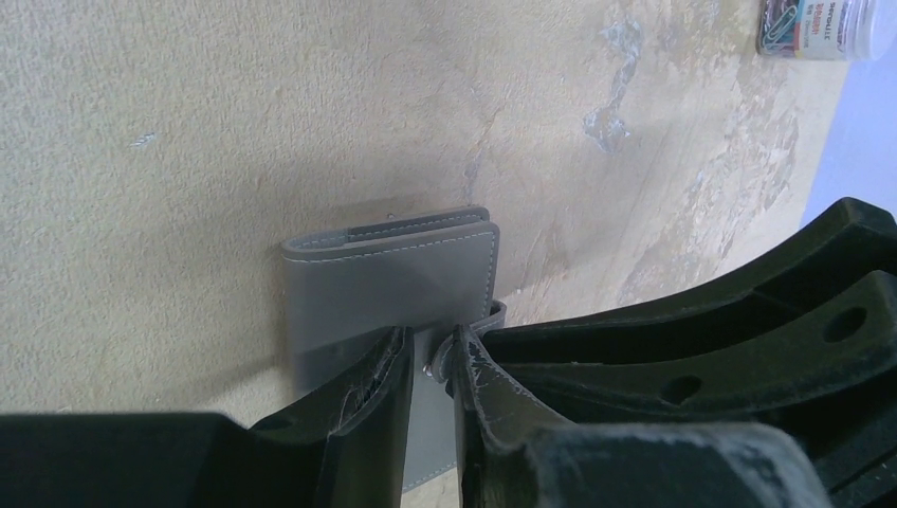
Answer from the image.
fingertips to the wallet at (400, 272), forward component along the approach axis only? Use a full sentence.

The forward distance from the fingertips along the gripper's pointing direction to the wallet at (400, 272) is 1.2 centimeters.

